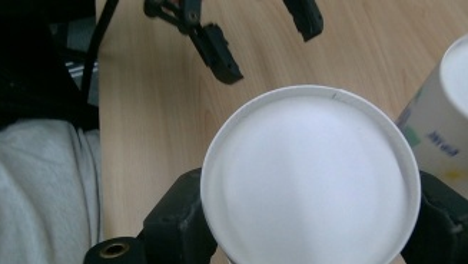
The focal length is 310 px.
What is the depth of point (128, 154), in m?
0.336
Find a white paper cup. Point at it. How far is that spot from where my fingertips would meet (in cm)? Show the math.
Where the fingertips would meet: at (303, 190), depth: about 11.2 cm
White paper cup: at (311, 180), depth: about 7.9 cm
Forward = object depth - fingertip depth = 7.9 - 11.2 = -3.3 cm
Right of the fingertips: about -0.1 cm
Down from the fingertips: about -0.4 cm
Straight-line distance = sqrt(forward^2 + right^2 + down^2) = sqrt((-3.3)^2 + (-0.1)^2 + (-0.4)^2) = 3.3 cm
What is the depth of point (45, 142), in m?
0.324
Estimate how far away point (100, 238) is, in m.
0.304
